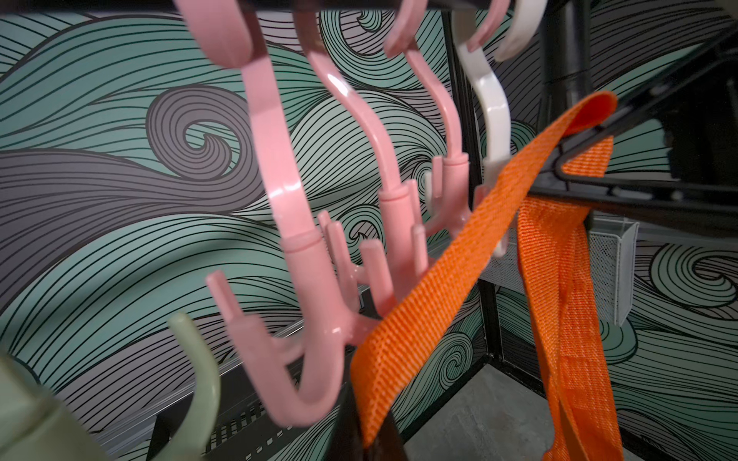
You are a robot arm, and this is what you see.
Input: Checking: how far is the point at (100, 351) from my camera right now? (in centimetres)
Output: 35.6 cm
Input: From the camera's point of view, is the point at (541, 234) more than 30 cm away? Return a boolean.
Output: false
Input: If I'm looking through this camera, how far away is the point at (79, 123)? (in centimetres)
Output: 31.9 cm
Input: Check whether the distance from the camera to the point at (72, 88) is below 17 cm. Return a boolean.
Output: false
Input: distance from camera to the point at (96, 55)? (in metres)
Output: 0.320 m
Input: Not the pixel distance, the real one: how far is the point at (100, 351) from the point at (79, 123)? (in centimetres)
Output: 28.3 cm
